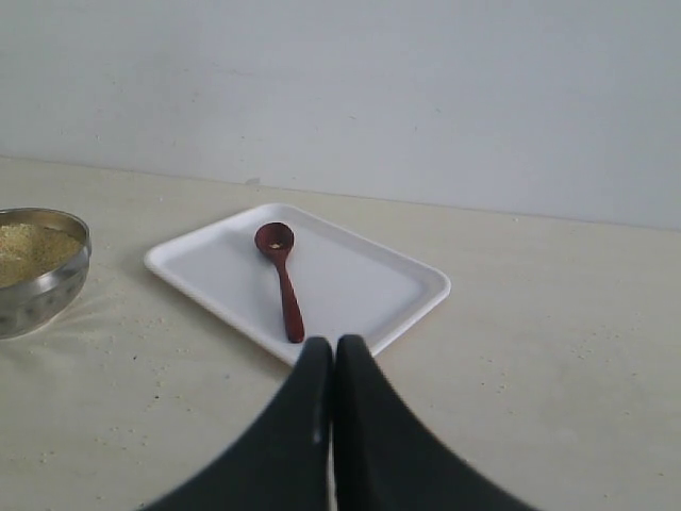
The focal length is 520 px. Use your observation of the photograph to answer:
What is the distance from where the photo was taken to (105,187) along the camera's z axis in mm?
686

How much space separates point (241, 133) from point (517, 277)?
0.38 meters

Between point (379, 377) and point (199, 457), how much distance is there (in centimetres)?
28.1

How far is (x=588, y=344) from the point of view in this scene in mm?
449

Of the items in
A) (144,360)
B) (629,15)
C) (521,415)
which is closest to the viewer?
(521,415)

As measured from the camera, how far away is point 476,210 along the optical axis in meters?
0.68

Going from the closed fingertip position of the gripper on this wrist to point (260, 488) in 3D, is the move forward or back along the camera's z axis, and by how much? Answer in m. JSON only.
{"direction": "back", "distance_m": 0.057}

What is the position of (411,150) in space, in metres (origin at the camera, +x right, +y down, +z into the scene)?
(0.091, -0.103, 0.653)

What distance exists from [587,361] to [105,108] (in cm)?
63.3

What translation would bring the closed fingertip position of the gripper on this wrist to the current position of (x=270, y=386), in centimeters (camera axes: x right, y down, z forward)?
(-4.9, 8.2, 26.9)

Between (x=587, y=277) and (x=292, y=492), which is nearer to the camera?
(x=292, y=492)

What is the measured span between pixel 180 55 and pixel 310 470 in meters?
0.65

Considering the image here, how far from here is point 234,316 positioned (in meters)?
0.45

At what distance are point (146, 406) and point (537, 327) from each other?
0.33m

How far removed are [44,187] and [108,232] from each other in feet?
0.55

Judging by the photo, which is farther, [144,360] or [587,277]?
[587,277]

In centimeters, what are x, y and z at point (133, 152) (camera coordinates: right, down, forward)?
(-27.9, -11.0, 72.1)

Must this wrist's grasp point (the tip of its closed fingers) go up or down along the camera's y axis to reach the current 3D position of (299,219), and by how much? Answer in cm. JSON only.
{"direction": "up", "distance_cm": 4.8}

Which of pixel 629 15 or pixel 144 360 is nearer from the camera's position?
pixel 144 360

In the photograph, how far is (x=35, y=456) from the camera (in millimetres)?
330

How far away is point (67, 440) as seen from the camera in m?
0.34

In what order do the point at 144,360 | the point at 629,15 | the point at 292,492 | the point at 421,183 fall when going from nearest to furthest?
the point at 292,492 < the point at 144,360 < the point at 629,15 < the point at 421,183

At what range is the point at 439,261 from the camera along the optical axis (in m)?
0.56

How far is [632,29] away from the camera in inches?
21.45

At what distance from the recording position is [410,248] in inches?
22.87

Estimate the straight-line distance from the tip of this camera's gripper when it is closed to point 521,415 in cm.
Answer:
30.4

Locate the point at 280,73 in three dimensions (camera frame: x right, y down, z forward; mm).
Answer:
(-69, -192, 632)
